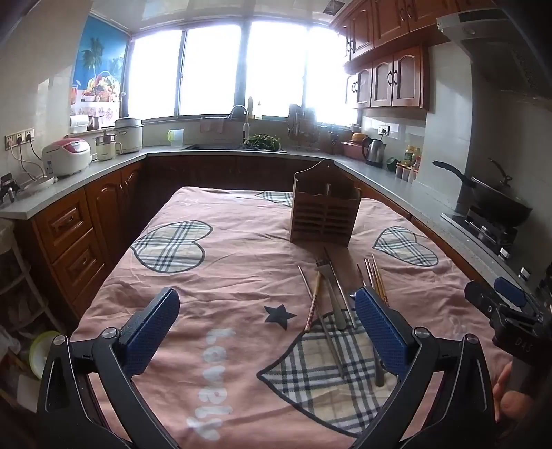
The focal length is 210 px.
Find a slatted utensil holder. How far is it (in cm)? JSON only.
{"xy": [326, 198], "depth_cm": 42.8}
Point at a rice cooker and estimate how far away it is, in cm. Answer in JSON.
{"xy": [127, 130], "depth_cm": 129.9}
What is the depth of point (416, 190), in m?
0.91
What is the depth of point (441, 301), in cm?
28.2
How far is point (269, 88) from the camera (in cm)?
185.6
